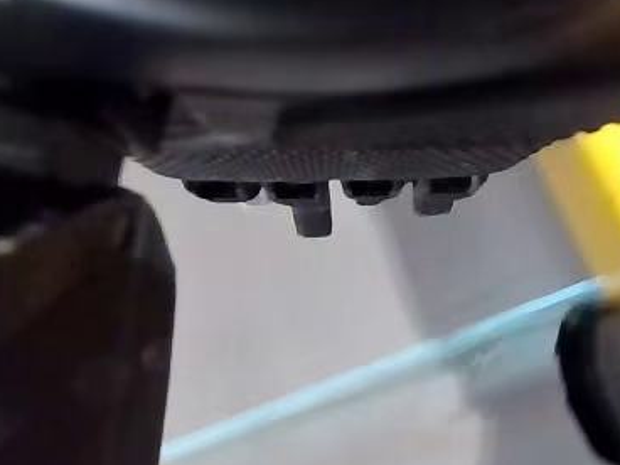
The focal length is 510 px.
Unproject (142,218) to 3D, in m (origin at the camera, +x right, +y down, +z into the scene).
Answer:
(-0.020, -0.002, 0.063)

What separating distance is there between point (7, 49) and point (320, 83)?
0.105 ft

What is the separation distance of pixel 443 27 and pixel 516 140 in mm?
21

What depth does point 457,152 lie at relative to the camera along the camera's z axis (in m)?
0.070

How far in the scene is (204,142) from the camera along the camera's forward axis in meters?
0.066

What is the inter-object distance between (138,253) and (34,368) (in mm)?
19

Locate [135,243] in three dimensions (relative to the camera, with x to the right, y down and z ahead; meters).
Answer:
(-0.021, 0.001, 0.061)

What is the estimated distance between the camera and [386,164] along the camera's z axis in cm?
7.5

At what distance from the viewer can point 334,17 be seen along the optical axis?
0.052 metres

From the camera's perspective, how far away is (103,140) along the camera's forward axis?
6.2cm

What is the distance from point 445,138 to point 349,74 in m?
0.017

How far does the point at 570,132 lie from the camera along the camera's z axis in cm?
6.5

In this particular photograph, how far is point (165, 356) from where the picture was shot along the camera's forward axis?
0.067 metres

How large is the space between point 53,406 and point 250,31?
4.3 cm

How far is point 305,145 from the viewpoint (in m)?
0.067

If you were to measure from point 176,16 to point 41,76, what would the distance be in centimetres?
1.6

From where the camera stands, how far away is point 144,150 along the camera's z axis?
2.67 inches

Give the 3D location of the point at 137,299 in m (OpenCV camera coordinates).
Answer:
(-0.021, 0.008, 0.061)
